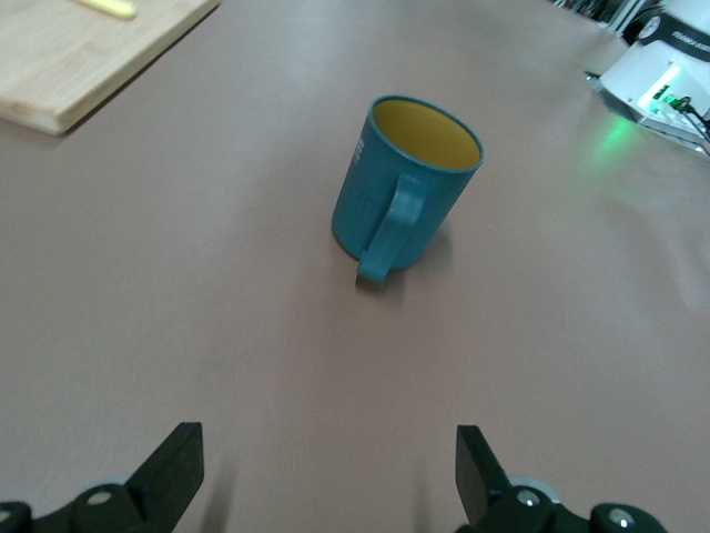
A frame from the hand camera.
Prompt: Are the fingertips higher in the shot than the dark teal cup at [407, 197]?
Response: No.

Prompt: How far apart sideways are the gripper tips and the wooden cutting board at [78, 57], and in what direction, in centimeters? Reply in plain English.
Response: Lining my fingers up with the wooden cutting board at [78, 57] takes a sideways move of 21 cm left.

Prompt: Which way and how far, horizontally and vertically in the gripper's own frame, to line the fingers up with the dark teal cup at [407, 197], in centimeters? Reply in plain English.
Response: The in-plane displacement from the gripper axis to the dark teal cup at [407, 197] amounts to 4 cm right and 10 cm up.

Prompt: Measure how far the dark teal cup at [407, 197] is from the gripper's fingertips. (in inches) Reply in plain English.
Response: Measured from the fingertips, the dark teal cup at [407, 197] is 6 in away.

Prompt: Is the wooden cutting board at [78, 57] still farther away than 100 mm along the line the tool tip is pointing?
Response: yes

